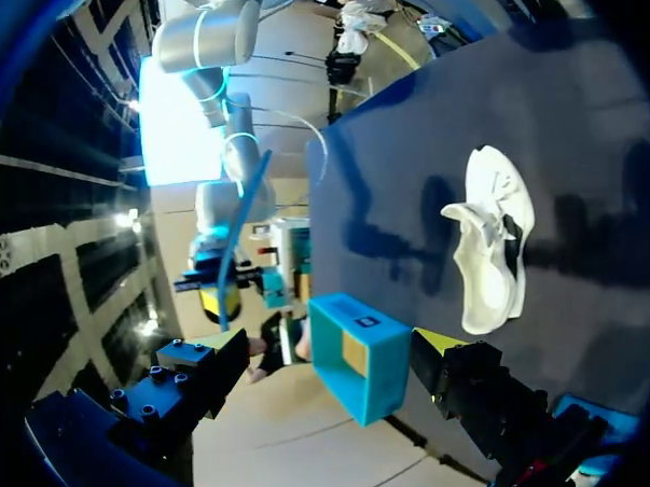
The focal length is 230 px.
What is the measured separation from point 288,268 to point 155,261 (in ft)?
13.312

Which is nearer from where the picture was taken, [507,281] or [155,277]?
[507,281]

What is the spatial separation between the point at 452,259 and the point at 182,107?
5.664 ft

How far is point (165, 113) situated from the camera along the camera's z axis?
1092 millimetres

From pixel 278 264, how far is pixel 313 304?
1.270m

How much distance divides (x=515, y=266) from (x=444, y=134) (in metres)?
0.295

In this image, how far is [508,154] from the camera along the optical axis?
0.268 m

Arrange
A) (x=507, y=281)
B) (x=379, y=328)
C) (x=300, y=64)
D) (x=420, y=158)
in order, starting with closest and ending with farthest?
1. (x=507, y=281)
2. (x=420, y=158)
3. (x=379, y=328)
4. (x=300, y=64)

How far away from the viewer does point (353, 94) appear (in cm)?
190.5

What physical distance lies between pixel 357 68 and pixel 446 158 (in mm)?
2127

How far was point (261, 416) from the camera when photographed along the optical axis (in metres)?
1.682

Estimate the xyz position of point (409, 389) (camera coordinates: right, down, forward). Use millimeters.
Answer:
(235, 412, 516)

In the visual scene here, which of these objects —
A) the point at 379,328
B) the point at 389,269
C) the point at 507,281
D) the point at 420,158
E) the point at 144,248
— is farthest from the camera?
the point at 144,248

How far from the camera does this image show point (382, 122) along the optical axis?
550mm

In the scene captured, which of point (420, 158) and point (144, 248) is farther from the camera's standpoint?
point (144, 248)

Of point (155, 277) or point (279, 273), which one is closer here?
point (279, 273)

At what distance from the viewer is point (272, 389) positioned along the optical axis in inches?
80.40

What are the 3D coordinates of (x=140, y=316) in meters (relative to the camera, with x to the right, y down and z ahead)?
(-4.551, 1.767, 4.035)

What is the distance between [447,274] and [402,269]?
0.140m

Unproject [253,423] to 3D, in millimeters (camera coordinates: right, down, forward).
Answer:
(-687, 1705, 1581)

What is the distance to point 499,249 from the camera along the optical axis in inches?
9.05

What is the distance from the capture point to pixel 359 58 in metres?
1.700

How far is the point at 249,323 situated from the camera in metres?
2.515
